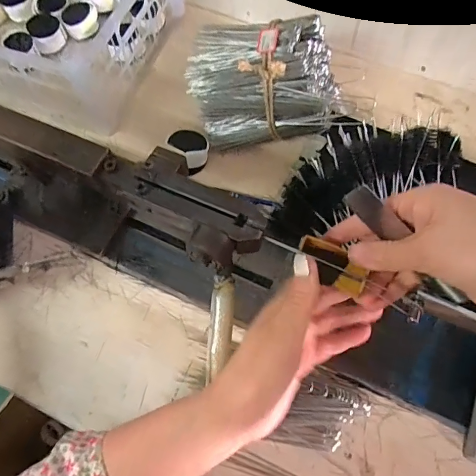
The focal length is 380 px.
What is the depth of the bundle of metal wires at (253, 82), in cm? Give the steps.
Endpoints: (187, 92), (330, 63)
Actual size ≈ 18.4 cm
Apparent size = √((330 - 187)² + (92 - 63)²) = 146 px
Depth = focal length × actual size / apparent size = 380 × 18.4 / 146 = 47.9 cm
